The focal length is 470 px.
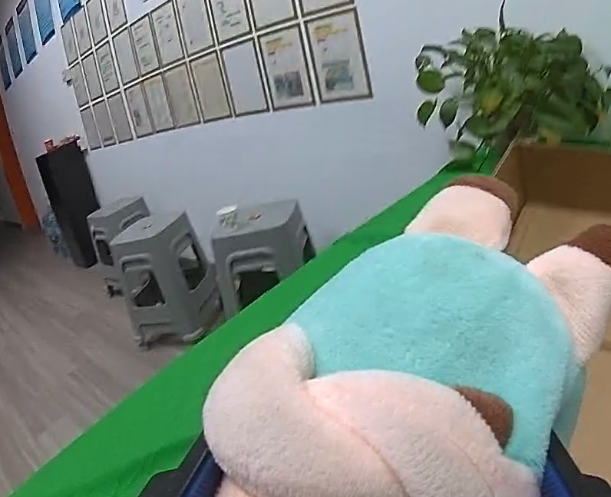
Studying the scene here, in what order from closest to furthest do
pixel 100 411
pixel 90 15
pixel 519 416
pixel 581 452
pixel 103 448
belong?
pixel 519 416
pixel 581 452
pixel 103 448
pixel 100 411
pixel 90 15

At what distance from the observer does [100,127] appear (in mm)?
2692

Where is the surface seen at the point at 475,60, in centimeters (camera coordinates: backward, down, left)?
(-97.4, -44.2, -37.2)

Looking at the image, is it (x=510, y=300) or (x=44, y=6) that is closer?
(x=510, y=300)

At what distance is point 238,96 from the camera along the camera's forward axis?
179.9cm

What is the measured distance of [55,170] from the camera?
2.89m

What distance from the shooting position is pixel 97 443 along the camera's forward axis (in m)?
0.42

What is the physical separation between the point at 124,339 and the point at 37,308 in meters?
1.13

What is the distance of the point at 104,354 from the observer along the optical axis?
195.3 cm

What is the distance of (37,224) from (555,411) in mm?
5594

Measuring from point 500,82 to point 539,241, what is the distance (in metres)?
0.63

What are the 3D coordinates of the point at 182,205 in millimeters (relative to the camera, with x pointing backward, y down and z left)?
(-2374, -227, 637)

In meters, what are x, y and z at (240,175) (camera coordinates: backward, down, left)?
(-1.975, -0.309, 0.278)

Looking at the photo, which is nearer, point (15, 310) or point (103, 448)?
point (103, 448)

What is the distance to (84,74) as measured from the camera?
259.4 cm

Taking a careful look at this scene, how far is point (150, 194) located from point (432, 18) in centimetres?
186.8

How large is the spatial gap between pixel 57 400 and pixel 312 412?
6.631ft

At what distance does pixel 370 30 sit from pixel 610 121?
2.419ft

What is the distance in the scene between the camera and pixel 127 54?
218.8 centimetres

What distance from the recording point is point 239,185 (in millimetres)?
2005

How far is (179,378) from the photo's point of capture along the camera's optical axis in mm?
492

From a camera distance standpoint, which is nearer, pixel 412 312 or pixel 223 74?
pixel 412 312

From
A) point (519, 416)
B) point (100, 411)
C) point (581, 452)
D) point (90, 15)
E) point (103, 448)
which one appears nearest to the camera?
point (519, 416)
